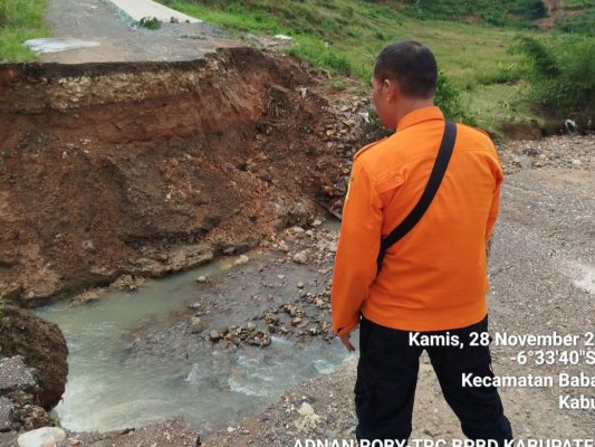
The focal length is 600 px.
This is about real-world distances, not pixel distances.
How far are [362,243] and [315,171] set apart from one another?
7.22 meters

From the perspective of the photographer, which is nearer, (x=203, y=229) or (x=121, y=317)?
(x=121, y=317)

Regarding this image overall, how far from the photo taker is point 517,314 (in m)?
5.80

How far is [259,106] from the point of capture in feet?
32.1

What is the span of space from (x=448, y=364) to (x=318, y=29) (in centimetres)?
1769

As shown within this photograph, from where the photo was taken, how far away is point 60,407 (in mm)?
5076

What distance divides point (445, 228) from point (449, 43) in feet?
82.9

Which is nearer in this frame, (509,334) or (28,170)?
(509,334)

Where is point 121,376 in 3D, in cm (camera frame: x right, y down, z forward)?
(-165, 142, 562)

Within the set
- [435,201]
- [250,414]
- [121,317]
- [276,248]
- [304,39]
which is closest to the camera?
[435,201]

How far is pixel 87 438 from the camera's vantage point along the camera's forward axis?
12.8 feet

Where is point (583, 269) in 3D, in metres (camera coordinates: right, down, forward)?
(3.29, 0.53, 6.77)

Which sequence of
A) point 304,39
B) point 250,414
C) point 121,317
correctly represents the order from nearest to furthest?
point 250,414 < point 121,317 < point 304,39

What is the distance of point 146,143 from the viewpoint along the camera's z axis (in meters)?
8.34

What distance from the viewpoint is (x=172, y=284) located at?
7.58 meters

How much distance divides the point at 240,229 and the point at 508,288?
376 cm

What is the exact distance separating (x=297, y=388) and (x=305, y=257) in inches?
123

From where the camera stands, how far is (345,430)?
4.20 metres

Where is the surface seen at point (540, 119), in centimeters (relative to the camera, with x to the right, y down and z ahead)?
(532, -228, 1289)

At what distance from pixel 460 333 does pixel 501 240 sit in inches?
212

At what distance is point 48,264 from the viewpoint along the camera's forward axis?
24.3 ft

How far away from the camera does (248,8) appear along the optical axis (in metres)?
17.1

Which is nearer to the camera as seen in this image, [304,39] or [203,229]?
[203,229]
